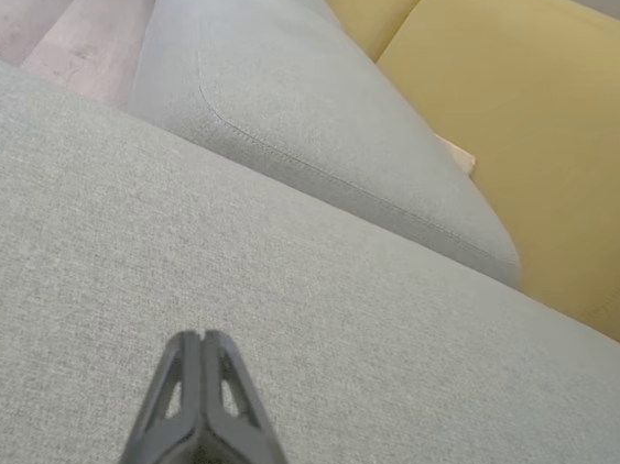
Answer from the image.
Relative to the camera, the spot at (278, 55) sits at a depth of 84.5 centimetres.
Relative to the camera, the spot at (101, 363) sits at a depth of 18.7 centimetres.
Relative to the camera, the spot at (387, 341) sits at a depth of 31.5 centimetres.
